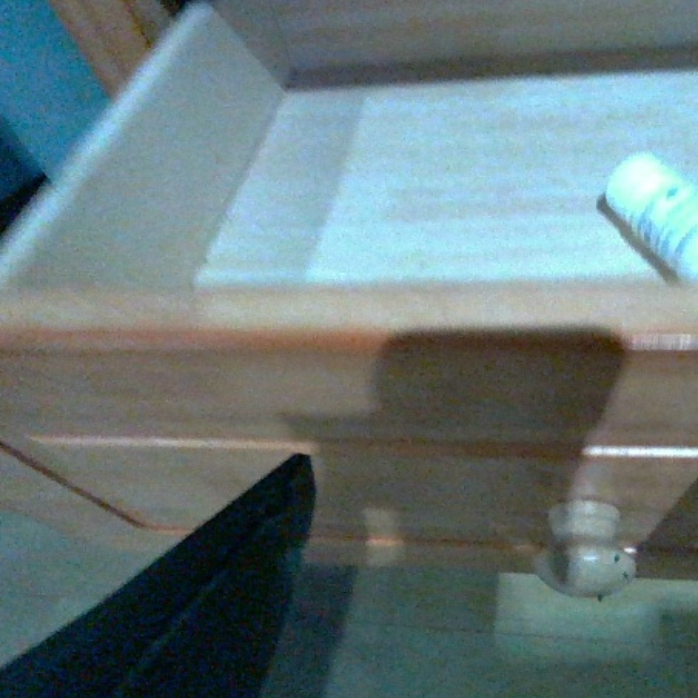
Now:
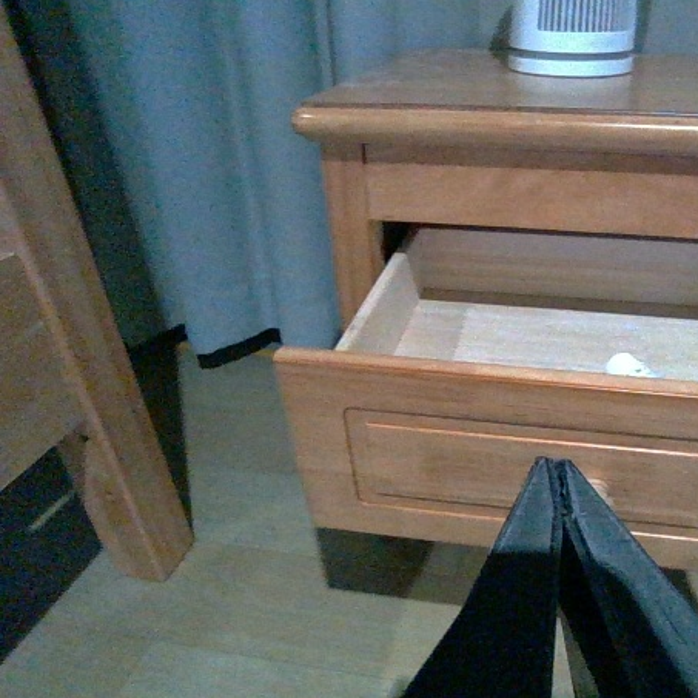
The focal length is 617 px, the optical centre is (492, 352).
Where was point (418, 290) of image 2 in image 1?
[276, 73]
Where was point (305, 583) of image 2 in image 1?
hidden
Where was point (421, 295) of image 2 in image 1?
[286, 82]
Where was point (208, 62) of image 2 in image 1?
out of view
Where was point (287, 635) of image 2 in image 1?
hidden
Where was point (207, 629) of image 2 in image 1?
hidden
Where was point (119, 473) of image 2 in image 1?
out of view
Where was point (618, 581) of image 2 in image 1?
on the gripper
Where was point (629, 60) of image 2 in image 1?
out of view
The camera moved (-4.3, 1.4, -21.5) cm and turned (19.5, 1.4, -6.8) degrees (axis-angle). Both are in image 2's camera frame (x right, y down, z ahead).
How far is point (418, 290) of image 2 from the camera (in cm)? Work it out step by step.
Match in image 1: (276, 73)
Lens distortion: small
Without the rotation = (276, 73) rotated by (-19.5, -1.4, 6.8) degrees = (300, 276)
Disparity in x = 300 - 418 = -118 px
Pixels from centre = 300 - 492 = -192 px
Depth = (focal length * move right - pixels from centre * move ahead) / disparity = (617 * (-4.3) - (-192) * (-21.5)) / (-118) = (-2653.1 - 4128) / (-118) = -6781.1 / (-118) = 57.5 cm
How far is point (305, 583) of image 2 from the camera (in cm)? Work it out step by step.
Match in image 1: hidden, so can't triangulate
Estimated depth: about 66.6 cm
